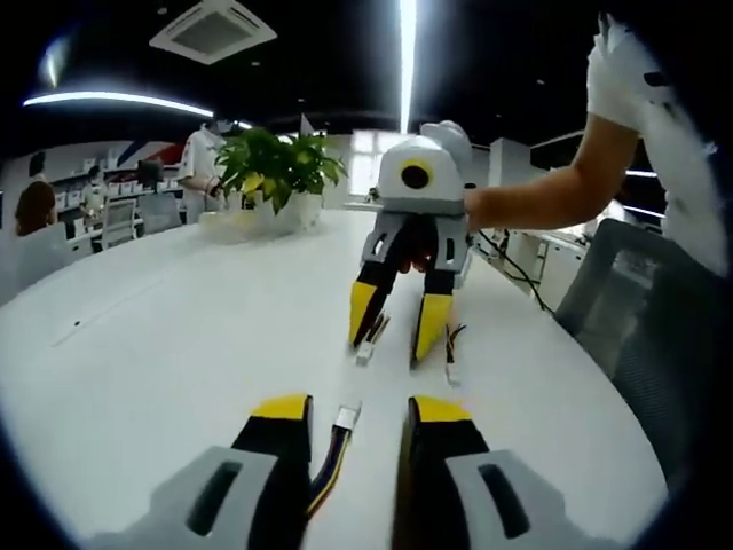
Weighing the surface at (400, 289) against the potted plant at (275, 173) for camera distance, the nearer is the surface at (400, 289).
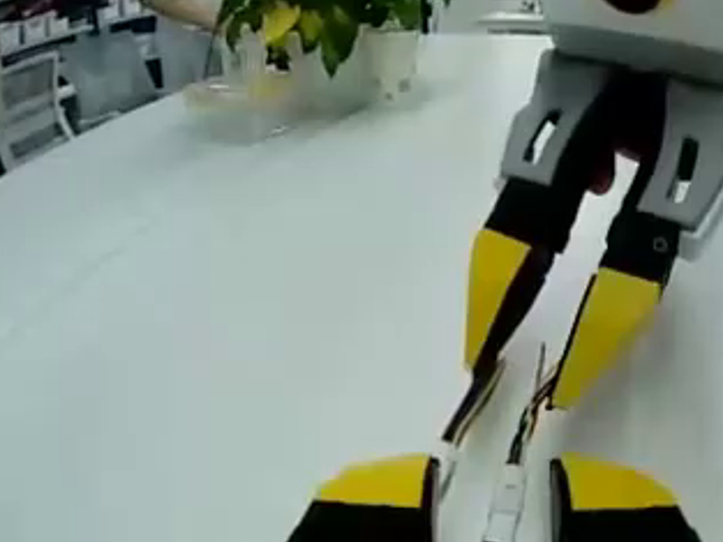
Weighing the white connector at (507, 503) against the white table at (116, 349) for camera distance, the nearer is the white connector.
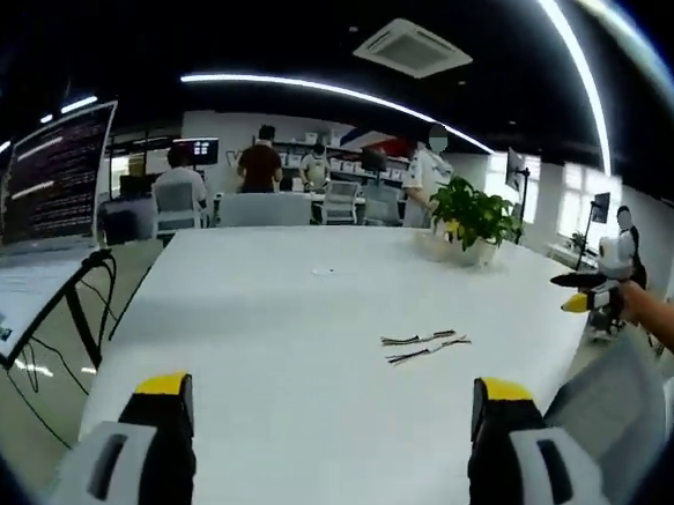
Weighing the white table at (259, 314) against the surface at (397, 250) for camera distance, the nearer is the white table at (259, 314).
